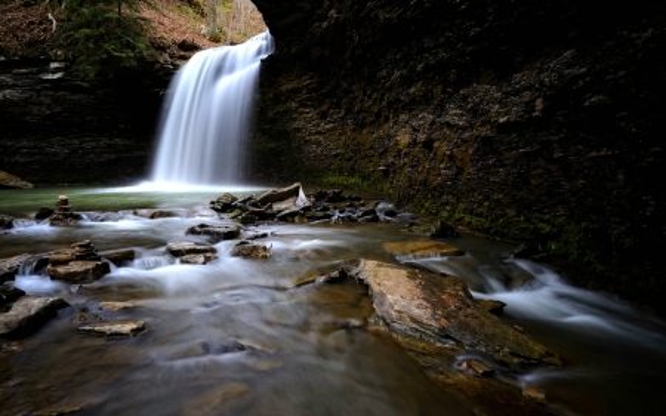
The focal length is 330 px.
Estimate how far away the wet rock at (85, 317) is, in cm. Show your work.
Edges: (72, 318), (102, 318)
Real size ≈ 24.3 cm
Size in pixels = 102 - 72 = 30 px
Depth = focal length * real size / size in pixels = 330 * 24.3 / 30 = 267.3 cm
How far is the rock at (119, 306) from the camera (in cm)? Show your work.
Edges: (98, 306), (136, 306)
Real size ≈ 32.7 cm
Size in pixels = 136 - 98 = 38 px
Depth = focal length * real size / size in pixels = 330 * 32.7 / 38 = 284.0 cm
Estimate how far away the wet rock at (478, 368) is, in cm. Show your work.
Edges: (460, 363), (494, 374)
Real size ≈ 23.2 cm
Size in pixels = sqrt((494 - 460)^2 + (374 - 363)^2) = 36 px
Depth = focal length * real size / size in pixels = 330 * 23.2 / 36 = 212.7 cm
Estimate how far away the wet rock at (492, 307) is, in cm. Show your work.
Edges: (474, 299), (503, 311)
Real size ≈ 30.5 cm
Size in pixels = sqrt((503 - 474)^2 + (311 - 299)^2) = 31 px
Depth = focal length * real size / size in pixels = 330 * 30.5 / 31 = 324.7 cm
